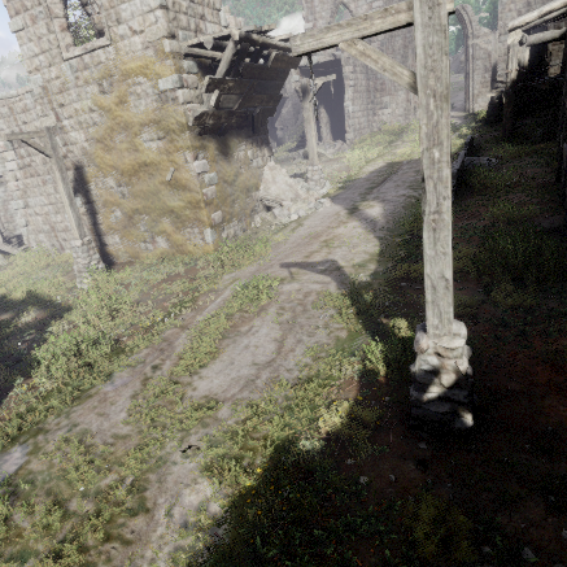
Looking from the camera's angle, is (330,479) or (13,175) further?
(13,175)

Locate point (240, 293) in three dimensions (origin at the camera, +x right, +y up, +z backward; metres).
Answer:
(-1.03, -0.25, -9.71)

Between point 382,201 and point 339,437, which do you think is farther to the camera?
point 382,201

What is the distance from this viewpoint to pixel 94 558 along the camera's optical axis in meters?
4.19

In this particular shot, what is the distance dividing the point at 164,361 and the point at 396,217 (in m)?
8.91

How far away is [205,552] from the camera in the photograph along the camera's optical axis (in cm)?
418

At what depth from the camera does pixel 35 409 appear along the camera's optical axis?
716cm

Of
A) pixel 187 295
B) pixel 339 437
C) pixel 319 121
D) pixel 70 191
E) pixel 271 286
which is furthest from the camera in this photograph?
pixel 319 121

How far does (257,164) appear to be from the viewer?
16740 millimetres

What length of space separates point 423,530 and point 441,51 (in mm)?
4544

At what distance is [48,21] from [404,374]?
14.9 m

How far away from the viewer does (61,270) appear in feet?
54.2

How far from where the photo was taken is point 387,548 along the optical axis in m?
4.03

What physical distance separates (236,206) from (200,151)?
2.65 m

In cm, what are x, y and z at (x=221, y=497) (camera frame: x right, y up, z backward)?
(-73, -248, -475)

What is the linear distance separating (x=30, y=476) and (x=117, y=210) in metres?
11.0

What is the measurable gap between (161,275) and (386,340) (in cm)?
776

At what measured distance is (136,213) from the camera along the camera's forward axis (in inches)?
568

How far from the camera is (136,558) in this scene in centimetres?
414

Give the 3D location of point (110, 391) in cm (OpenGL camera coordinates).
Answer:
(-305, -190, -713)

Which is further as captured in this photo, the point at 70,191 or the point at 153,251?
the point at 153,251

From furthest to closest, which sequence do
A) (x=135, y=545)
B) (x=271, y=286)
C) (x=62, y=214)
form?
(x=62, y=214) → (x=271, y=286) → (x=135, y=545)

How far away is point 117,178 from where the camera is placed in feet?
46.5
